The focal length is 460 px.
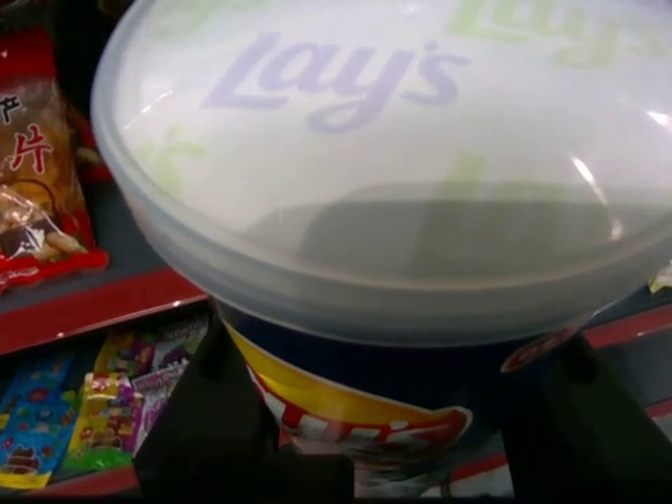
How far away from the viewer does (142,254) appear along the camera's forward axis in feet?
1.45

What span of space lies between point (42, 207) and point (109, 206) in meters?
0.08

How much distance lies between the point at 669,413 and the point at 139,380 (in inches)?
48.00

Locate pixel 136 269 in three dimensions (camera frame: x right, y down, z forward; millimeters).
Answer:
(-186, 17, 429)

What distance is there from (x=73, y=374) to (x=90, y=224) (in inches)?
19.67

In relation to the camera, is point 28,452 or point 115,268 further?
point 28,452

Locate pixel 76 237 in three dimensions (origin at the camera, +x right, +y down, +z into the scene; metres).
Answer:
(-0.247, -0.014, 0.437)

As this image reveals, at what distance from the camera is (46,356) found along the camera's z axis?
881mm

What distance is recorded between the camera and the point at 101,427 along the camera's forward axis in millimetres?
764

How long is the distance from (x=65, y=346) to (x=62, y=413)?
0.15 meters

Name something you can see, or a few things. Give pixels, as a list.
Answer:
- held can (417, 167)

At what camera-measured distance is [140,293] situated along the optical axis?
0.42 m

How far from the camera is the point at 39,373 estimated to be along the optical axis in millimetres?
860

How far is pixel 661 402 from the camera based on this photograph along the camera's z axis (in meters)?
1.05

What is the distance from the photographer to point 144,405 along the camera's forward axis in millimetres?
766

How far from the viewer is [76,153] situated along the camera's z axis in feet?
1.73

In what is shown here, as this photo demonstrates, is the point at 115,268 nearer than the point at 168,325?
Yes
